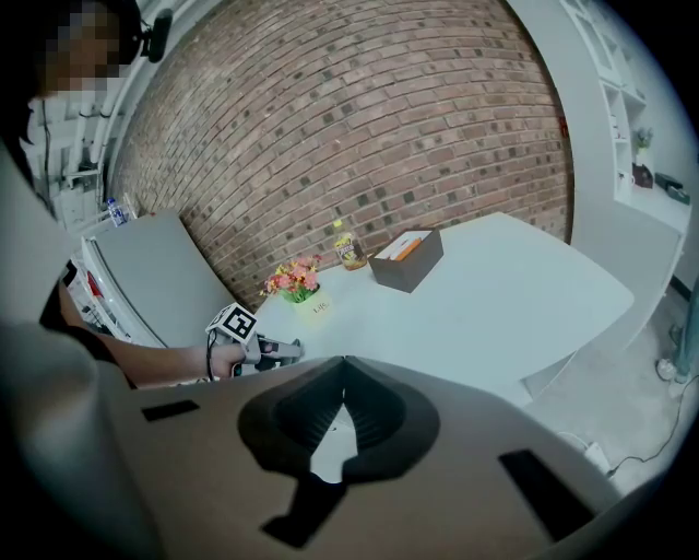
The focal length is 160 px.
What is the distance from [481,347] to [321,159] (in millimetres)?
751

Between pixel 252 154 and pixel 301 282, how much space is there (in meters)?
0.64

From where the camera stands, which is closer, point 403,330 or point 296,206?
point 403,330

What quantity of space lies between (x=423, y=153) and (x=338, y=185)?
35.7 cm

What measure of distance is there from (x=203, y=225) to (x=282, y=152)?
65.5 cm

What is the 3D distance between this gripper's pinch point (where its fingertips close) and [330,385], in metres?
0.02

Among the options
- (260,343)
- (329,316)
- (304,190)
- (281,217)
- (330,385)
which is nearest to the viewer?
(330,385)

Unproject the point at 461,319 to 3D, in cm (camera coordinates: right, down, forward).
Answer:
(21.9, 8.4, 28.1)

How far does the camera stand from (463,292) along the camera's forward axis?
33.0 centimetres

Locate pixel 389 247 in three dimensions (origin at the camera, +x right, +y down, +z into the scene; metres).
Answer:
(0.125, -0.091, 0.501)

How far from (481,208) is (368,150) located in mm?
532

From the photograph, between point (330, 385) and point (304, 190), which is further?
point (304, 190)

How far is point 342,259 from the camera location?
651 millimetres

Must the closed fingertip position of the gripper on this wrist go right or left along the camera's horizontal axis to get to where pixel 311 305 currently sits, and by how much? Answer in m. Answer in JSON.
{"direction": "left", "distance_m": 0.101}

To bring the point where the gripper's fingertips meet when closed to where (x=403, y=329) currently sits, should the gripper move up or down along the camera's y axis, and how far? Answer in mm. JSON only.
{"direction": "down", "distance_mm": 59}

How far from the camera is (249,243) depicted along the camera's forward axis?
2.615 ft

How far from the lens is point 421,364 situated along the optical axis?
0.25m

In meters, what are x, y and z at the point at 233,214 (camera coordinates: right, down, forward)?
(-0.596, -0.319, 0.720)

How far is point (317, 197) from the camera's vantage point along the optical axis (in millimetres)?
649

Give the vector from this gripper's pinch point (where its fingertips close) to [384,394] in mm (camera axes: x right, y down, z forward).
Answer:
(24, 2, -39)

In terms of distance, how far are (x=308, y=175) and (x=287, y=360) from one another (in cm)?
66.0

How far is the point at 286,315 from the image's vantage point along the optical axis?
23.67 inches

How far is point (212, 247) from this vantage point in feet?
2.75

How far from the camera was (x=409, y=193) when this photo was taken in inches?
23.58

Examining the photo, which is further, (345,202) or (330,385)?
(345,202)

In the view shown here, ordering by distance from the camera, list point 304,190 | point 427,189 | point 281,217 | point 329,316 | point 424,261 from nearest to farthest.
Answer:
point 424,261 → point 329,316 → point 427,189 → point 304,190 → point 281,217

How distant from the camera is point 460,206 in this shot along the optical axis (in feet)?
1.93
